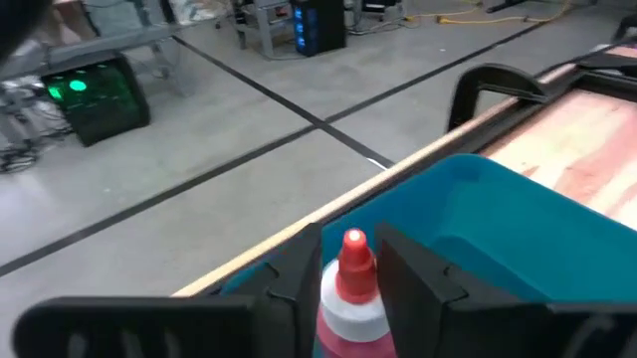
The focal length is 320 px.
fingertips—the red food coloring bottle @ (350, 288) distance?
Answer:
About 1.8 cm.
